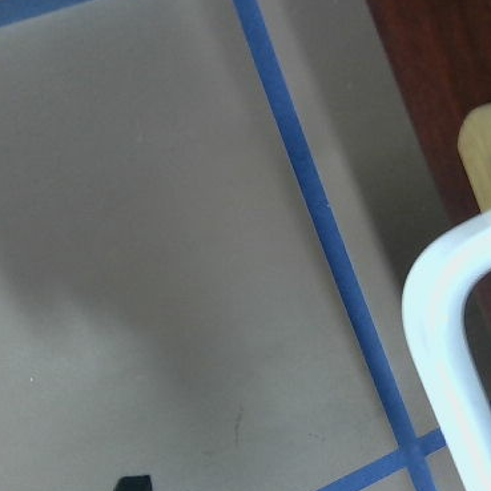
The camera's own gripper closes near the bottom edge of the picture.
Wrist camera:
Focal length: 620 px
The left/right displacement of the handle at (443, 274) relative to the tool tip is two centimetres to the right.
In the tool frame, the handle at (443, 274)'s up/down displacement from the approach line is six centimetres up.
